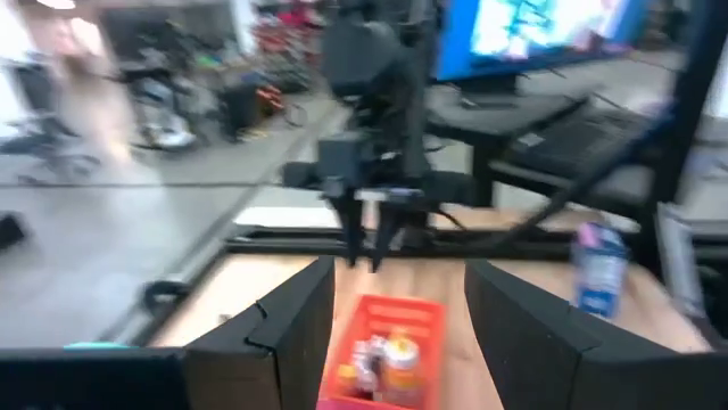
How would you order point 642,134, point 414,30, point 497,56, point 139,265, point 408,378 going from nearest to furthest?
1. point 414,30
2. point 408,378
3. point 642,134
4. point 497,56
5. point 139,265

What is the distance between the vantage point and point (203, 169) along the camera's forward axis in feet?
11.99

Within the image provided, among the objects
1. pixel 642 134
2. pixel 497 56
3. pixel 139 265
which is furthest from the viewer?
pixel 139 265

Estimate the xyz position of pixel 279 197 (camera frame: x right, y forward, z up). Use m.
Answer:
(-0.705, 2.962, 0.088)

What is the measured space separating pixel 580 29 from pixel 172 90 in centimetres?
449.2

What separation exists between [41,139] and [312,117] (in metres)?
2.93

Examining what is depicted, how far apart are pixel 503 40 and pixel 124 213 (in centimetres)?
310.3

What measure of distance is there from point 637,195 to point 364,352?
22.31 inches

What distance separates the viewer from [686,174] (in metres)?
0.51

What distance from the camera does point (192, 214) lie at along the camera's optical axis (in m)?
2.82

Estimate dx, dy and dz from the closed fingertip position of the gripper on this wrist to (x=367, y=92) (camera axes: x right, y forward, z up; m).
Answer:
(-0.009, 0.167, 0.106)

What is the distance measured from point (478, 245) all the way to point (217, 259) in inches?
18.46

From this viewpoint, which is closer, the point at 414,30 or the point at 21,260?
the point at 414,30

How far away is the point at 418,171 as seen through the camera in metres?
0.33

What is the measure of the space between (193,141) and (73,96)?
68.85 inches

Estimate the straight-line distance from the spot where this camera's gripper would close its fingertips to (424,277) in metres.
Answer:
0.51

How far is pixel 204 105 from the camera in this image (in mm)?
4773

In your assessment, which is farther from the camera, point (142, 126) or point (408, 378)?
point (142, 126)

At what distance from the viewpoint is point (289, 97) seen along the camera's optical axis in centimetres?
565.1

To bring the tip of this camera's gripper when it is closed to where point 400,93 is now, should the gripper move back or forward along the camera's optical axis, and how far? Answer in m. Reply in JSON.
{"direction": "forward", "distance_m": 0.220}

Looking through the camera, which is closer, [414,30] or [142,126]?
[414,30]

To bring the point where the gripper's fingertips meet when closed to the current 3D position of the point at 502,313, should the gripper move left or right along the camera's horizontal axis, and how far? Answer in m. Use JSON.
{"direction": "right", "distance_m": 0.020}

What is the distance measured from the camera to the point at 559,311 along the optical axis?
7.2cm

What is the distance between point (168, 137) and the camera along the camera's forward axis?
4.29 meters

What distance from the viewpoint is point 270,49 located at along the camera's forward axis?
5.14 metres

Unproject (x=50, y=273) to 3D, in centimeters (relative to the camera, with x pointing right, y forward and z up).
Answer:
(-195.9, 225.6, -40.4)

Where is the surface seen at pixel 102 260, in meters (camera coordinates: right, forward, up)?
(-1.695, 2.342, -0.331)
